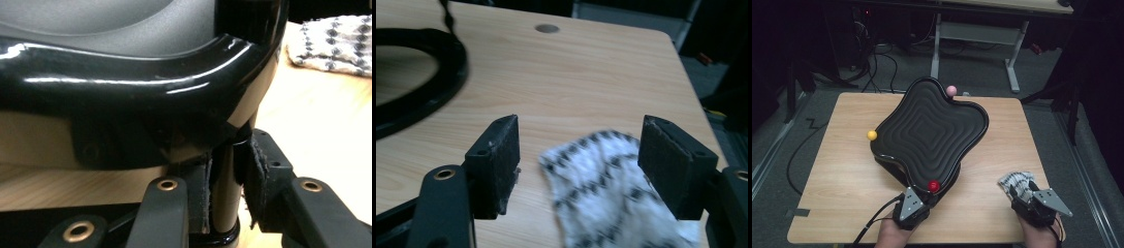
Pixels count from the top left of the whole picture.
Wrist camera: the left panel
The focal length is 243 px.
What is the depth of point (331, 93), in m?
0.257
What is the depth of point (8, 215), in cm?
10.7
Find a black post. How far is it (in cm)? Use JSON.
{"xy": [225, 184], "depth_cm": 9.1}
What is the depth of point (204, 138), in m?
0.062
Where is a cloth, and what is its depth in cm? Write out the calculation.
Pixel: (360, 43)
Endpoints: (360, 16), (366, 76)
Apparent size = sqrt((366 - 360)^2 + (76 - 16)^2) = 60 px
Real size: about 7.0 cm
Depth = focal length * real size / apparent size = 243 * 7.0 / 60 = 28.4 cm
